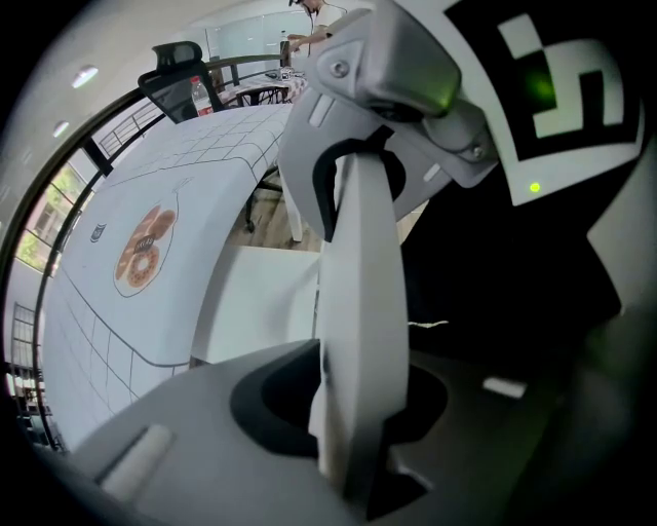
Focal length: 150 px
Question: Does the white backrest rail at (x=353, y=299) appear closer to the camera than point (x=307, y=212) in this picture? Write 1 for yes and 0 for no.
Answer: 1

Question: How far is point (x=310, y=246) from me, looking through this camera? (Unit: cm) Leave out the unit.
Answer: 99.0

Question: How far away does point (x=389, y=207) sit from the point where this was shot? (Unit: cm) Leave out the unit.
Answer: 6.3

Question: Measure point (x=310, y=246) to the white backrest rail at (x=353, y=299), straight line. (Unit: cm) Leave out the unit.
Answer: 94.0

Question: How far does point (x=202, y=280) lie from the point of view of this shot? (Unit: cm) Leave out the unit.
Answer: 16.2

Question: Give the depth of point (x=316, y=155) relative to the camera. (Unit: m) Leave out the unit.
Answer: 0.071

